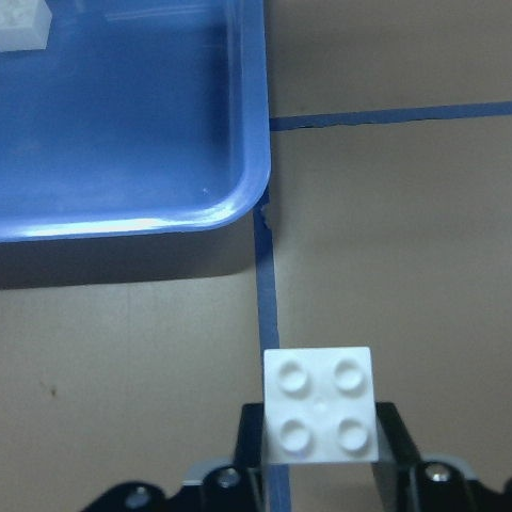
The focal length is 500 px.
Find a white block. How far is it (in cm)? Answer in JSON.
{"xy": [320, 415], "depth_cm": 14.1}
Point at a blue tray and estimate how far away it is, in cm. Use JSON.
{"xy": [126, 128], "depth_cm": 30.6}
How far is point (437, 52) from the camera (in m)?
0.326
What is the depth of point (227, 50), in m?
0.327
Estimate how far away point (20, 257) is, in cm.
27.4
